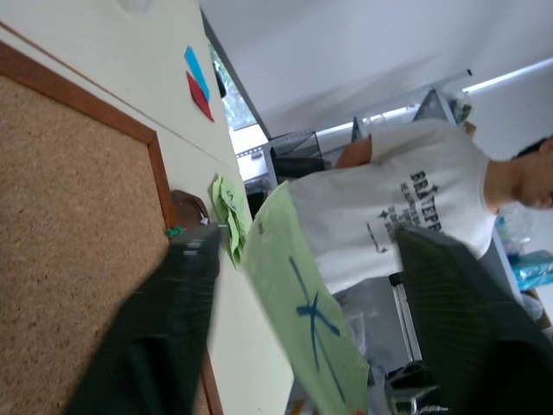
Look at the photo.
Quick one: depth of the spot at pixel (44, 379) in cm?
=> 14.0 cm
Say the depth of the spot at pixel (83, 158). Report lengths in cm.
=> 20.5 cm
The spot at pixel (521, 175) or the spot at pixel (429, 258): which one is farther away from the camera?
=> the spot at pixel (521, 175)
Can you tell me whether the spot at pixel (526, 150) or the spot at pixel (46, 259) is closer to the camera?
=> the spot at pixel (46, 259)
